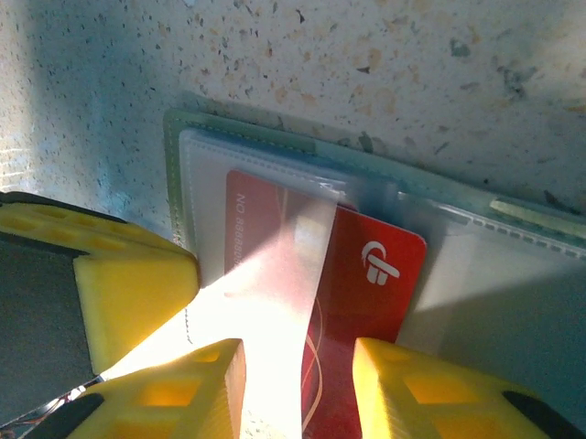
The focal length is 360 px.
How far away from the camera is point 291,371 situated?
113 mm

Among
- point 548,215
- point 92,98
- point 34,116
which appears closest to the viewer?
point 548,215

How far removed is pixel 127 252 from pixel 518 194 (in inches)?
3.98

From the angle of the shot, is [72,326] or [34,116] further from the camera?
[34,116]

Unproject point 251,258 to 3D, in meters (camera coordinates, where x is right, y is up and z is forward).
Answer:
(-0.013, -0.011, 0.107)

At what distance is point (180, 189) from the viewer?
0.408 feet

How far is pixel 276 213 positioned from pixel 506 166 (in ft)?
0.18

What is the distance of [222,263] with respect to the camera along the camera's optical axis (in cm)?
11.9

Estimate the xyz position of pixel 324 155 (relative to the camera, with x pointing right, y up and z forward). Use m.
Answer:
(0.008, 0.017, 0.091)

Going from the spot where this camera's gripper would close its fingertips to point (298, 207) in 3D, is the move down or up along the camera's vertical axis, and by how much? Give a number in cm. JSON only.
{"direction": "up", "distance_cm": 3.9}

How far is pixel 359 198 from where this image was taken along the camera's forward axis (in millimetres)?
80

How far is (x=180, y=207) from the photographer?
129mm

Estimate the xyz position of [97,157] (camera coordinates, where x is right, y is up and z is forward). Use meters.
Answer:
(-0.098, 0.033, 0.177)

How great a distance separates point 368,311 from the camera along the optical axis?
8.6 cm

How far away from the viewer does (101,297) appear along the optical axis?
0.10 m

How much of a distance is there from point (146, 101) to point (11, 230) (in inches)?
2.62

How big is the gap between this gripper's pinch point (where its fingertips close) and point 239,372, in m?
0.02

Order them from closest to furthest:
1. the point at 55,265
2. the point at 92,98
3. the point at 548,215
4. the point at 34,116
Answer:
1. the point at 548,215
2. the point at 55,265
3. the point at 92,98
4. the point at 34,116

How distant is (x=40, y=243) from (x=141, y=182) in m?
0.07

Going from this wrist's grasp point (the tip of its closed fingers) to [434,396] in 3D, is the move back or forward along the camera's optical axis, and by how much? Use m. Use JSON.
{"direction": "back", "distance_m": 0.022}

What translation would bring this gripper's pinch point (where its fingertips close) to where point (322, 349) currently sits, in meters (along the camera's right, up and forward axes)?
(0.007, -0.001, 0.007)

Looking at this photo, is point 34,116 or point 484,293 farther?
point 34,116

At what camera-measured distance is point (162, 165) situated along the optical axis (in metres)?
0.14

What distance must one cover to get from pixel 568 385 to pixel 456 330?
0.02 meters

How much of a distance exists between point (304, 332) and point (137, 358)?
0.17 m

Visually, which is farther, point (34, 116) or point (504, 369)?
point (34, 116)

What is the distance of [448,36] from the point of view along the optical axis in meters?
0.07
